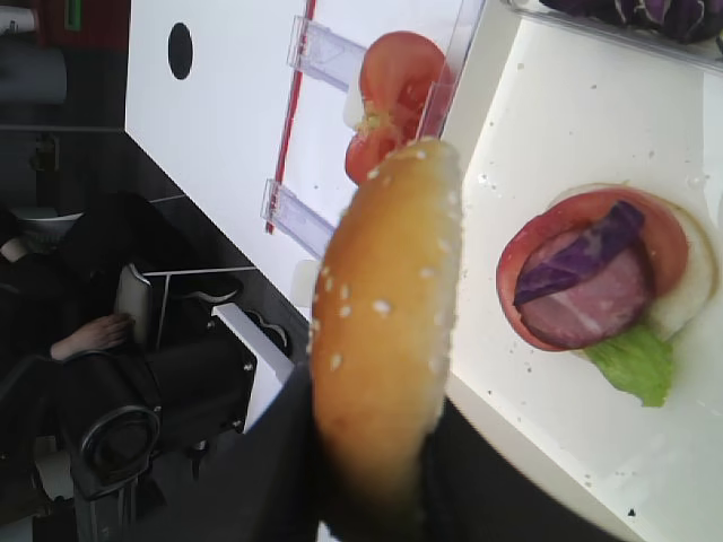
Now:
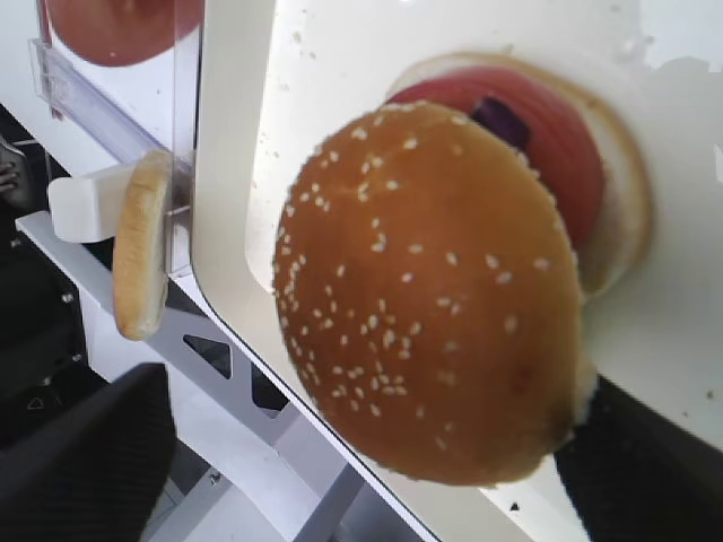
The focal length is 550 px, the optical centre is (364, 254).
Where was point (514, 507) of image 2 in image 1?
[630, 512]
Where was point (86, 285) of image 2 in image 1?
[265, 357]
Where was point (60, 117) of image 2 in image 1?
[272, 231]
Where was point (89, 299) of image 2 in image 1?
[266, 369]
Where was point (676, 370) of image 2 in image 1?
out of view
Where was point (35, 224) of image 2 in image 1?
[228, 311]
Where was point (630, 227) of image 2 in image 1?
[705, 275]
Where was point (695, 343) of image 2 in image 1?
out of view
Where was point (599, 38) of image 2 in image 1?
[680, 176]
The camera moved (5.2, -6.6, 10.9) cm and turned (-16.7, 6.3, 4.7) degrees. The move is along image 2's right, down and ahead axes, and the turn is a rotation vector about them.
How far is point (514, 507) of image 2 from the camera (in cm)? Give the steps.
Same point in image 1: (630, 512)
Lens distortion: small
Without the rotation = (630, 512) rotated by (16.7, -6.3, -4.7) degrees = (553, 312)
Disparity in y = 312 − 507 = -195 px
Pixels from centre = 312 − 254 = 58 px
Depth = (focal length × move down − pixels from centre × move ahead) ÷ disparity = (550 × (-6.6) − 58 × 10.9) ÷ (-195) = (-3630 − 632.2) ÷ (-195) = -4262.2 ÷ (-195) = 21.9 cm
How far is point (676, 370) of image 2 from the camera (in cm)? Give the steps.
Same point in image 1: out of view, so can't triangulate
Depth ≈ 15.2 cm
